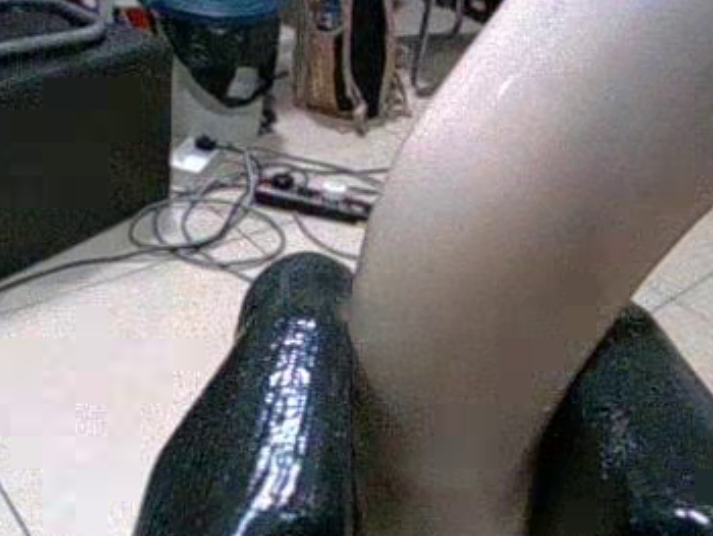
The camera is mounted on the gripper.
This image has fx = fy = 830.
1. What's the camera depth reading for the surface at x=316, y=202, in millimetres?
1375
2. Is the surface at x=544, y=459 at a shallower depth than the surface at x=127, y=241? Write 1 for yes and 0 for no.
1
3. Depth to the surface at x=414, y=357, please. Report lengths in millimetres.
70
4. camera to the surface at x=449, y=172 distance pls
Report lengths in millimetres.
64
5. The surface at x=13, y=290 is how far from the camera, in millimetres?
1124
6. Now find how far the surface at x=449, y=172 is from the surface at x=127, y=241. Report lengths in millimetres.
1231
7. Tell me the distance from the viewpoint to the surface at x=585, y=392. Report lengths in millimetres.
68
